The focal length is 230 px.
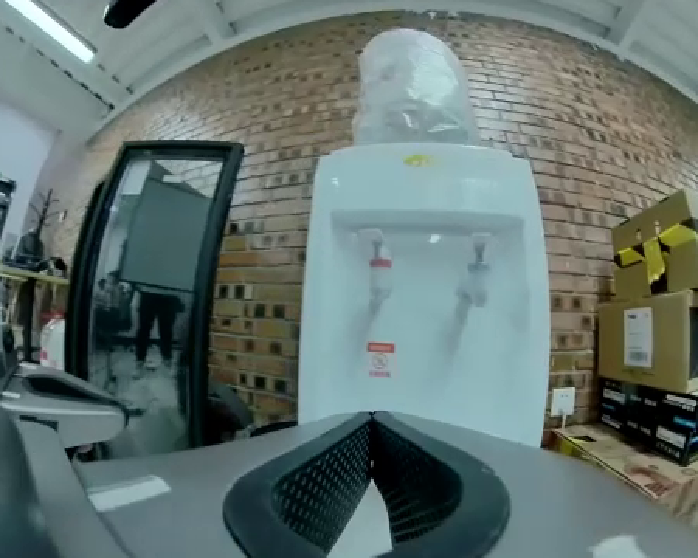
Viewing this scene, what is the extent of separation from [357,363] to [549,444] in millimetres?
696

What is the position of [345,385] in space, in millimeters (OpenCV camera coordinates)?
(-6, 131, 272)

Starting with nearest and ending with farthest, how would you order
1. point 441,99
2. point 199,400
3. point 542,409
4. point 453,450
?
point 453,450
point 542,409
point 441,99
point 199,400

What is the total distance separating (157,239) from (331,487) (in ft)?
2.19

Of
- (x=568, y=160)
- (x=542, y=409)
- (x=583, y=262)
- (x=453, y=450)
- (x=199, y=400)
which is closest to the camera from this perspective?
(x=453, y=450)

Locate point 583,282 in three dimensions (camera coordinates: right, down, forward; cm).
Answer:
(73.7, -0.4, 53.0)

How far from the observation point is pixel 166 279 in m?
0.49

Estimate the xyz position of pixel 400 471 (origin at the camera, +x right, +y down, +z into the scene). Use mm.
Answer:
(19, 77, 74)

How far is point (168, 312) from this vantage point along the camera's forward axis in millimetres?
469

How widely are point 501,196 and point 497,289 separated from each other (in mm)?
115

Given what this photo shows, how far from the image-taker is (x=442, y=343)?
258mm

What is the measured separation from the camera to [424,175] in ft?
0.88

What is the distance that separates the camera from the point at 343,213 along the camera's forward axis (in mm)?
285

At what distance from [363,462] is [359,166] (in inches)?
12.07

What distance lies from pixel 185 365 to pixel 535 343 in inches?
24.88

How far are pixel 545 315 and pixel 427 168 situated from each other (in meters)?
0.23

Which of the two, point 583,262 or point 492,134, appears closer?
point 583,262

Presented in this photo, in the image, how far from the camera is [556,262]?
0.57 metres

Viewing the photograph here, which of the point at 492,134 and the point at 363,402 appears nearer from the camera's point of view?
the point at 363,402

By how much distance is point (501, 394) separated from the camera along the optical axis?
8.72 inches

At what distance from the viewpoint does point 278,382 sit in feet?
2.28

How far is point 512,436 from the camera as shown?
0.20m

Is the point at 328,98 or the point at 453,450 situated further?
the point at 328,98
